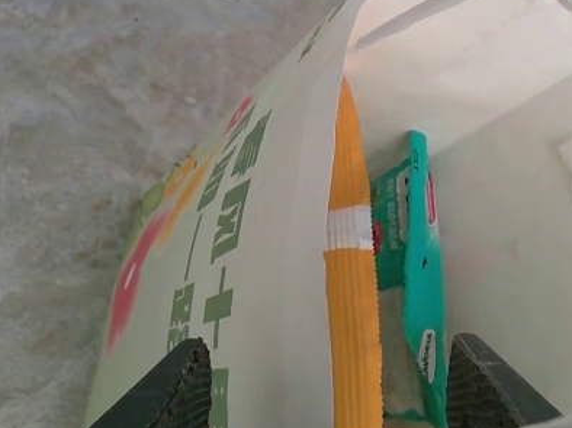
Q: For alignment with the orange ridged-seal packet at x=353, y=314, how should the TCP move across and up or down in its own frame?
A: right: 0.007 m / down: 0.036 m
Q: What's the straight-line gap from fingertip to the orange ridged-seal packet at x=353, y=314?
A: 0.064 m
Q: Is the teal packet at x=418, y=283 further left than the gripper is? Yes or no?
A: no
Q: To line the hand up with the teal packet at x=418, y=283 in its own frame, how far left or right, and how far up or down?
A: right: 0.042 m / down: 0.091 m
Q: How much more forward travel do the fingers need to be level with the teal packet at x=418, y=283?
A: 0.135 m
